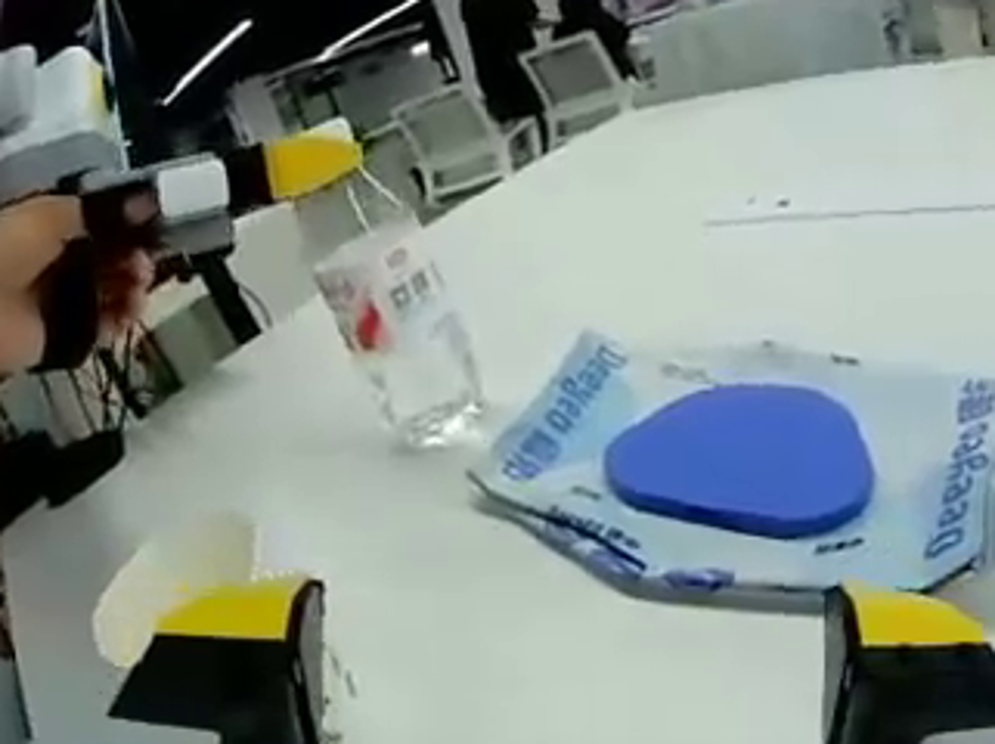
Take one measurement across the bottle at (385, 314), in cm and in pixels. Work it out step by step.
Real span ≈ 5.8 cm
Opposite edges: (342, 336), (445, 285)
Span in pixels = √((445 − 342)² + (336 − 285)²) = 115 px
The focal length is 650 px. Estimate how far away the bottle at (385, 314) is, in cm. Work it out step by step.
Distance = focal length × real span ÷ span in pixels = 650 × 5.8 ÷ 115 = 32.8 cm
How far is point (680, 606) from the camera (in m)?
0.199
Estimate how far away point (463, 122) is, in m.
3.106
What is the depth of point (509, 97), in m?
3.260
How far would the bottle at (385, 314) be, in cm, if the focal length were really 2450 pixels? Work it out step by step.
Distance = focal length × real span ÷ span in pixels = 2450 × 5.8 ÷ 115 = 123.6 cm
